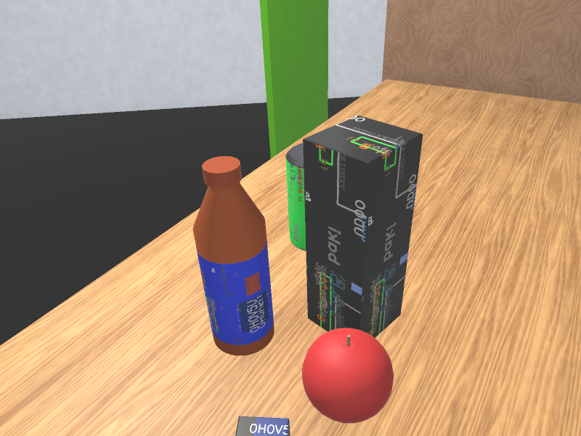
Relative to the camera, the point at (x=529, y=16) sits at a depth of 36.7in.
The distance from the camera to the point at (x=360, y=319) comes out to 16.0in.
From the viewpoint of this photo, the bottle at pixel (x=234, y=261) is 14.7in away.
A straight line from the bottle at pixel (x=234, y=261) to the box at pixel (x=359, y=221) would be 4.2in long.
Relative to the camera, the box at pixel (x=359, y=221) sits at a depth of 14.0in.
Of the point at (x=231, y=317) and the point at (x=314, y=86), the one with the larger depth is the point at (x=314, y=86).
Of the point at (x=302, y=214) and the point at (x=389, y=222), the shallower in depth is the point at (x=389, y=222).
